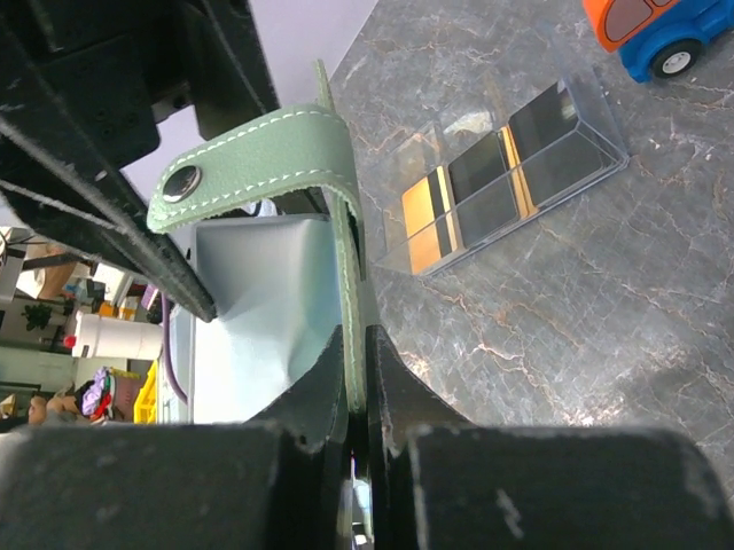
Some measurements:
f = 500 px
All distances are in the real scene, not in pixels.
How far is point 524,24 from point 82,511? -> Around 47.9 cm, point to point.
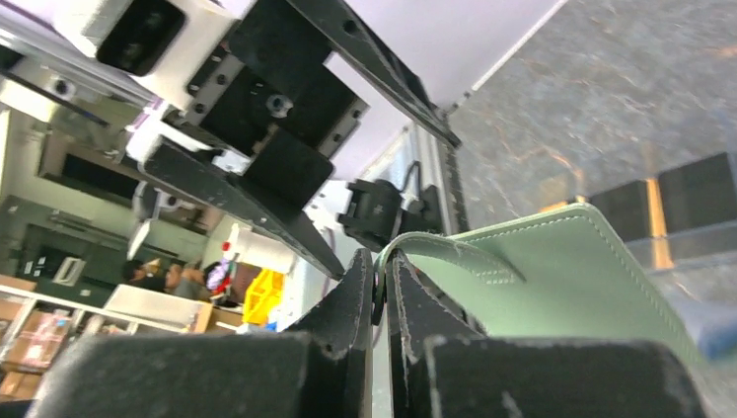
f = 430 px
How far is point 578,184 from point 185,275? -> Around 440.7 cm, point to point.
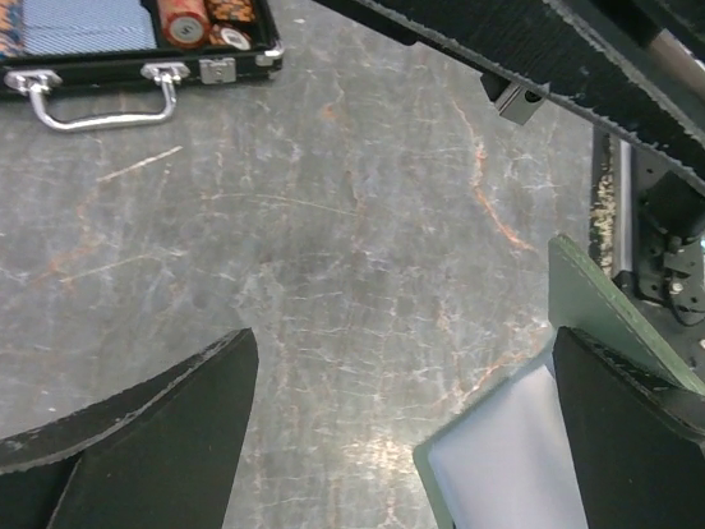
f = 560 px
How far is point 427,369 from point 291,376? -> Around 10.0 cm, point to point.
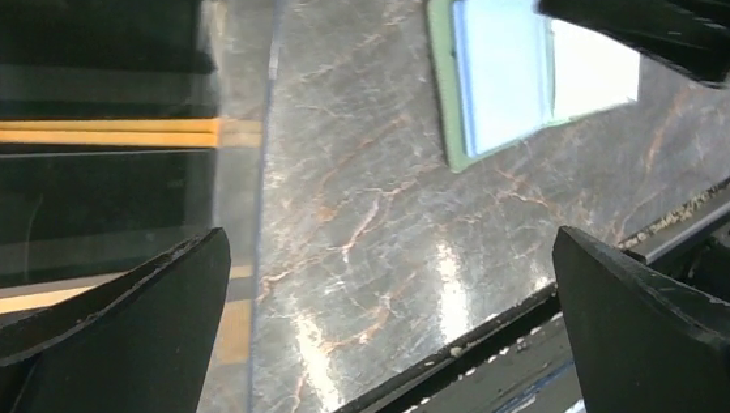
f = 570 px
How far is point 606,273 from point 688,205? -> Around 47.3 cm, point to point.
